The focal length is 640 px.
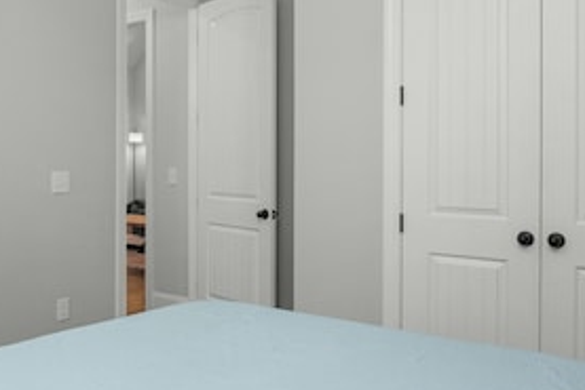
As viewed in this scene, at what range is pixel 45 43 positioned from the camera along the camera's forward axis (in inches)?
129

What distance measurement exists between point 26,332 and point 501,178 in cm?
240

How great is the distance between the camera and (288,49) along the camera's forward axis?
419cm

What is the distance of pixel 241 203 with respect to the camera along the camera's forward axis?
161 inches

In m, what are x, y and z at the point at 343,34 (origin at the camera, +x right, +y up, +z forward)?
(0.23, 0.79, 3.24)

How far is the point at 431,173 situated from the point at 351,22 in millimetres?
826

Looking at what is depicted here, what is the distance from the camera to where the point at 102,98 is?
11.9 feet

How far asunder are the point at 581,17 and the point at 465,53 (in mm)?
435

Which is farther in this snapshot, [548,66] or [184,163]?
[184,163]

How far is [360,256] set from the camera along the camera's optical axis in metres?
3.26

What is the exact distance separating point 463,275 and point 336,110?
0.95 metres

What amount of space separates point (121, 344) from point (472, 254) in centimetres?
178

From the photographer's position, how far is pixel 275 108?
12.9ft

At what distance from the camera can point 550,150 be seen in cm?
285

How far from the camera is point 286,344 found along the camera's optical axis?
1811 millimetres

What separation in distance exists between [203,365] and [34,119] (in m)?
2.16

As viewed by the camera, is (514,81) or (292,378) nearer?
(292,378)

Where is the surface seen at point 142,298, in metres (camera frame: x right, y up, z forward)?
(-1.32, -0.91, 5.55)

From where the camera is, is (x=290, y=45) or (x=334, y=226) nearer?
(x=334, y=226)

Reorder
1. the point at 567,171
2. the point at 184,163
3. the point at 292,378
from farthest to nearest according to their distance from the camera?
the point at 184,163 > the point at 567,171 > the point at 292,378

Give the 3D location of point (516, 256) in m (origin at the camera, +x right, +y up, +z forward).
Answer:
(0.89, -0.24, 2.94)

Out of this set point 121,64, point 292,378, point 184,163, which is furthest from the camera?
point 184,163

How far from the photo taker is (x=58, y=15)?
334 centimetres
